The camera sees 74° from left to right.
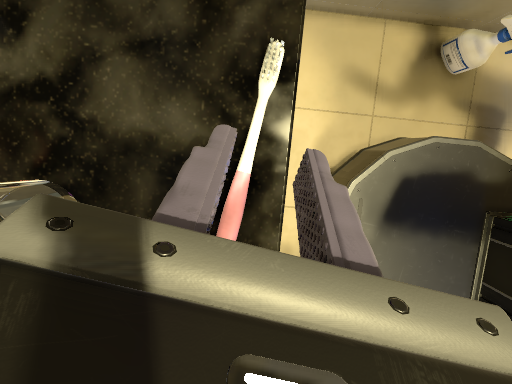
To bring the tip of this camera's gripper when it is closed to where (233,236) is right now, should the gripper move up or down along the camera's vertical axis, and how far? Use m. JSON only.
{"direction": "down", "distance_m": 0.051}

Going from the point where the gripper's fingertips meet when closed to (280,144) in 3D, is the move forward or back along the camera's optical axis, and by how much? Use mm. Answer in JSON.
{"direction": "forward", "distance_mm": 69}

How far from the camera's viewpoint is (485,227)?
84.8 centimetres

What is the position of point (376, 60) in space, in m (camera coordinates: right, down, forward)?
(0.364, -0.398, 1.034)

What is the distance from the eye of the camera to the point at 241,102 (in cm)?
24.8

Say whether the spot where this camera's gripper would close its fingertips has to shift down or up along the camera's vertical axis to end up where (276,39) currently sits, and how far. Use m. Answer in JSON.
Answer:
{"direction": "up", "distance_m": 0.090}

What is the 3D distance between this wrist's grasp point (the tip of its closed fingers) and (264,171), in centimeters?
7.1

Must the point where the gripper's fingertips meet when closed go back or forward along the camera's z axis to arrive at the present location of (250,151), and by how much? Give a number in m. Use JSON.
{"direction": "forward", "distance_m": 0.061}

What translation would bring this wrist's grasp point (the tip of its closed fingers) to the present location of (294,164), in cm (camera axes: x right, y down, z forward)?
(11.4, -6.7, 87.6)

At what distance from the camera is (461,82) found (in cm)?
105.7

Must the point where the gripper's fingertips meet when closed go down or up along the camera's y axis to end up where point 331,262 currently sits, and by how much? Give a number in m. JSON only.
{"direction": "down", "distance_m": 0.039}

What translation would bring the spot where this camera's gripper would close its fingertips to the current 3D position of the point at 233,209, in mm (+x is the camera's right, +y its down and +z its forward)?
(-22, 31, 62)

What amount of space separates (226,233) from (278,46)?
5.42 inches

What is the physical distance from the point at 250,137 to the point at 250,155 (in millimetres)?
13

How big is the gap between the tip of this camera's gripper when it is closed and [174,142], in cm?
9.3

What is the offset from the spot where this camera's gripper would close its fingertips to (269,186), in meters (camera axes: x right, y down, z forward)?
(0.005, 0.014, 0.072)

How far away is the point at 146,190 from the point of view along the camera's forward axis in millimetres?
252

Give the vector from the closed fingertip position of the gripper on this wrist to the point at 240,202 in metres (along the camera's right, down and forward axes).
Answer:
(-0.017, 0.026, 0.062)

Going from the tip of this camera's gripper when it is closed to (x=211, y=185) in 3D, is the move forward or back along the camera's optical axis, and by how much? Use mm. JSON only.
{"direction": "back", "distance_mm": 66}
